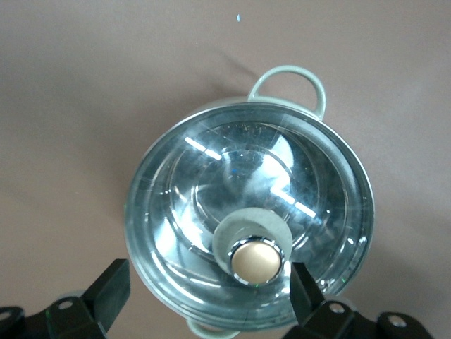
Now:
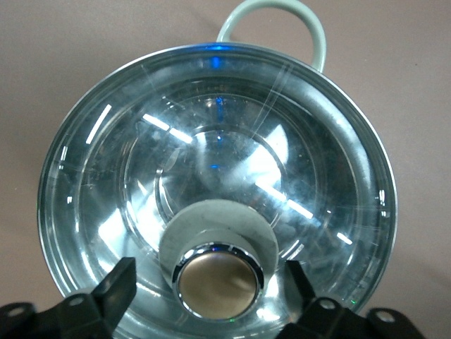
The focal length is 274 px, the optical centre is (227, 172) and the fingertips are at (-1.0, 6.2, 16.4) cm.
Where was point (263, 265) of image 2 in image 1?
[283, 250]
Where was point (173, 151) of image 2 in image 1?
[207, 165]
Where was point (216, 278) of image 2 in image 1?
[254, 258]
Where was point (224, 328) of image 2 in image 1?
[255, 299]
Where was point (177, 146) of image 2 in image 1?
[210, 162]
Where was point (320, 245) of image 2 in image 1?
[321, 237]
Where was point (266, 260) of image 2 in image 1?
[285, 246]
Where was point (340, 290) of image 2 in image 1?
[335, 270]
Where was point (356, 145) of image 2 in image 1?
[346, 168]
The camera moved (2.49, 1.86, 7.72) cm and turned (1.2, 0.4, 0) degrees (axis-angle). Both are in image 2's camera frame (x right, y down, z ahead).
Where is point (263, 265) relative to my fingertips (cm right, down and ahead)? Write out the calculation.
Same point in image 1: (283, 250)
Lens distortion: small
Corrected for the turn = (283, 250) rotated by (-1.2, -0.4, 0) degrees = (281, 256)
Disparity in x = 281 - 263 = 18 px
Pixels from centre = 281 - 227 = 54 px
Depth = (focal length * move right - pixels from centre * move ahead) / disparity = (274 * 2.49 - 54 * 7.72) / 18 = (682.26 - 416.88) / 18 = 265.38 / 18 = 14.7 cm
Right of the camera = (x - centre x) * depth / focal length = (263 - 227) * 14.7 / 274 = 1.9 cm
Down from the camera = (y - centre y) * depth / focal length = (265 - 172) * 14.7 / 274 = 5.0 cm
From the fingertips = (right, down, depth) - fingertips = (1.9, 5.0, 14.7) - (-1.0, 6.2, 16.4) = (2.9, -1.2, -1.7) cm
If I closed now, would that point be between the fingertips? maybe
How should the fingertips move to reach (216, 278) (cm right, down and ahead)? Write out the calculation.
Same point in image 1: (254, 258)
Lens distortion: small
Corrected for the turn = (254, 258) rotated by (-1.2, -0.4, 0) degrees = (252, 264)
Disparity in x = 252 - 216 = 36 px
Pixels from centre = 252 - 227 = 25 px
Depth = (focal length * move right - pixels from centre * move ahead) / disparity = (274 * 2.49 - 25 * 7.72) / 36 = (682.26 - 193) / 36 = 489.26 / 36 = 13.6 cm
Right of the camera = (x - centre x) * depth / focal length = (216 - 227) * 13.6 / 274 = -0.5 cm
Down from the camera = (y - centre y) * depth / focal length = (278 - 172) * 13.6 / 274 = 5.3 cm
From the fingertips = (right, down, depth) - fingertips = (-0.5, 5.3, 13.6) - (-1.0, 6.2, 16.4) = (0.5, -0.9, -2.8) cm
If I closed now, would that point be between the fingertips? maybe
